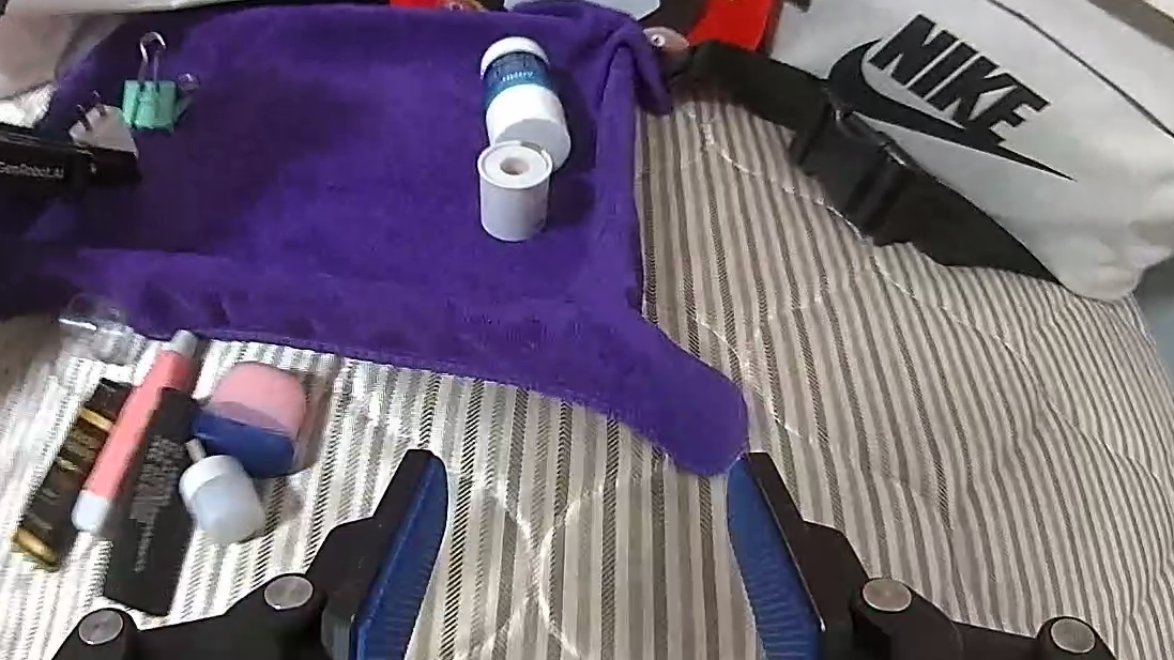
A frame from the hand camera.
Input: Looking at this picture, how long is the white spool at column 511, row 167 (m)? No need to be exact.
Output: 0.04 meters
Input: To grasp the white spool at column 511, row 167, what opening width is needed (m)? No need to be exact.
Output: 0.03 meters
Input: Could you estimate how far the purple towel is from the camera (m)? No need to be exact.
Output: 0.28 meters
